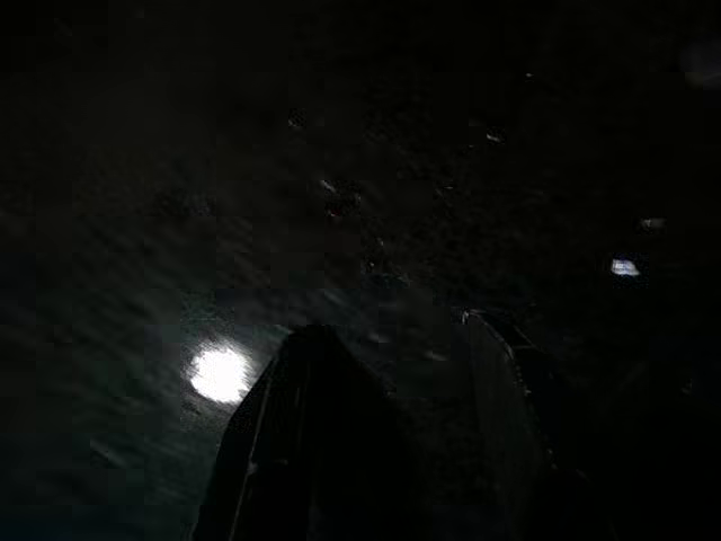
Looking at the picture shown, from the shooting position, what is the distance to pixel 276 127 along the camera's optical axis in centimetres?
14.4

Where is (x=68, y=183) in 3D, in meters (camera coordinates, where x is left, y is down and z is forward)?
(0.096, -0.027, 0.149)

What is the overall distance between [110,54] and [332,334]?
0.136 m

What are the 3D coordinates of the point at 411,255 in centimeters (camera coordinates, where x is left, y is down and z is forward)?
(-1.4, -0.3, 12.9)

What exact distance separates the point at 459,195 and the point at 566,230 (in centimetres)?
3.3

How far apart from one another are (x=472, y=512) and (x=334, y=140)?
0.355ft

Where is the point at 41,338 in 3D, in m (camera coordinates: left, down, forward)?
(0.087, 0.020, 0.123)

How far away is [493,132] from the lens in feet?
0.466

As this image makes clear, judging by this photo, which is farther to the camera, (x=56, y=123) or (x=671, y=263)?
(x=56, y=123)

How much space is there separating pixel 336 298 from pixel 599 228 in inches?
3.16

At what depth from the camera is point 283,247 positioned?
5.06 inches

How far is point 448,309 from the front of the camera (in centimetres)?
12.2

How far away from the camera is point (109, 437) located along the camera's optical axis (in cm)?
10.9

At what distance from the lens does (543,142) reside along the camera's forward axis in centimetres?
14.1

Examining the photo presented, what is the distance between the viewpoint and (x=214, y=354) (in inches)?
4.68

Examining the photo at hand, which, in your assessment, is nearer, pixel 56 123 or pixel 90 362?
pixel 90 362

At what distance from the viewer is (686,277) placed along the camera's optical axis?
10.9 cm

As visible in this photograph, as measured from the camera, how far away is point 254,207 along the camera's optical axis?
0.134 metres

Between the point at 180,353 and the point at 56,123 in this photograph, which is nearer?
the point at 180,353

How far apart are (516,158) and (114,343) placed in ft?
0.414

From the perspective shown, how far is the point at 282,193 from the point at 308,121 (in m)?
0.027
